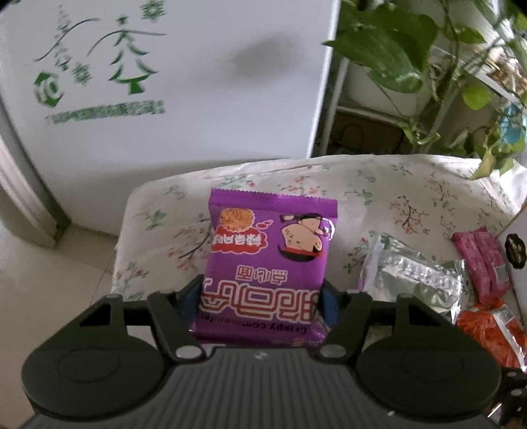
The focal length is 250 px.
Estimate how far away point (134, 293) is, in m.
0.15
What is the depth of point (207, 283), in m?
0.13
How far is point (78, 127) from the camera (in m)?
0.24
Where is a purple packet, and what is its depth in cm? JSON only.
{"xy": [268, 261], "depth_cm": 13.3}
